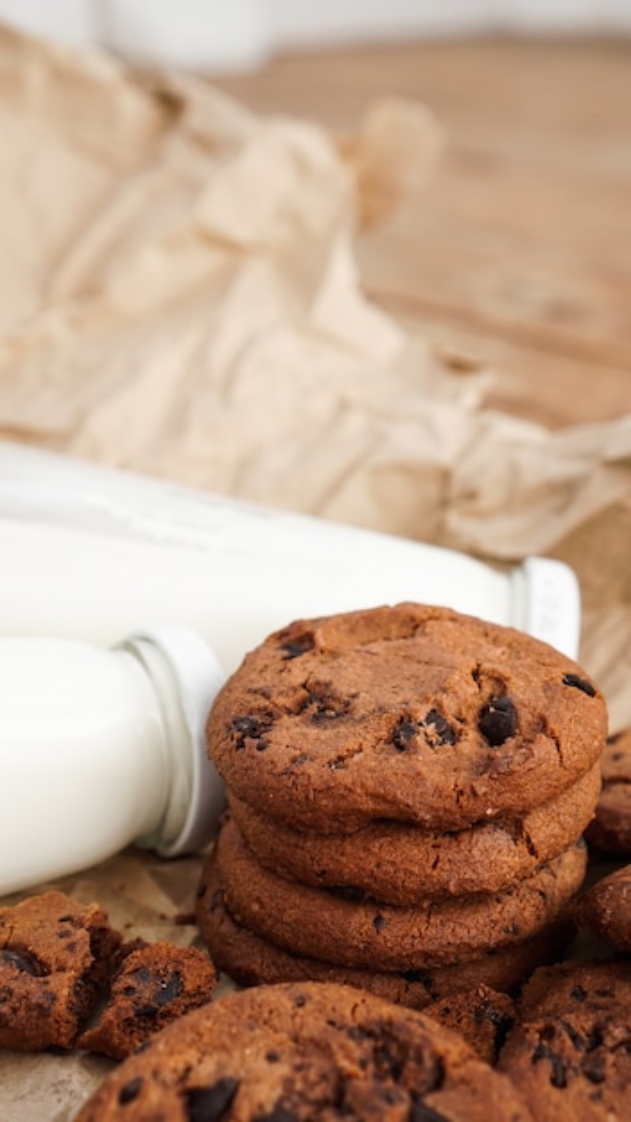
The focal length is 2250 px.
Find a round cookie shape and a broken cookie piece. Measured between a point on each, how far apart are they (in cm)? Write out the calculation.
Round cookie shape: at (305, 1065), depth ≈ 33.7 cm
Broken cookie piece: at (147, 997), depth ≈ 38.0 cm
Offset across the image ≈ 2.7 cm
Depth offset = 38.0 - 33.7 = 4.3 cm
Total distance = sqrt(offset across the image^2 + depth offset^2) = sqrt(2.7^2 + 4.3^2) = 5.1 cm
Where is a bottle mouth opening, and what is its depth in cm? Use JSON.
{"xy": [185, 737], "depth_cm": 42.1}
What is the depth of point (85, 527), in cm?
46.4
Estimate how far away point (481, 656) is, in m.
0.401
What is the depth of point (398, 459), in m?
0.541
